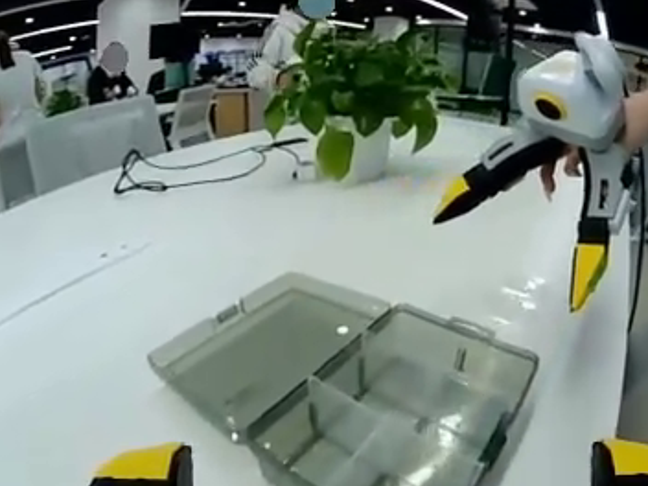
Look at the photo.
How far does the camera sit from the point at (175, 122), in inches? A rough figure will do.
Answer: The depth is 102 inches.
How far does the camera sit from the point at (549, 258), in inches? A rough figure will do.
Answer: The depth is 18 inches.
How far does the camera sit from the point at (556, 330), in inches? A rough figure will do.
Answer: The depth is 12 inches.
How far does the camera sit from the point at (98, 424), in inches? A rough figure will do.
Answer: The depth is 9 inches.
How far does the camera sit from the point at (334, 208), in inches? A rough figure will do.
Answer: The depth is 24 inches.
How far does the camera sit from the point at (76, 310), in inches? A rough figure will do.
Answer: The depth is 15 inches.
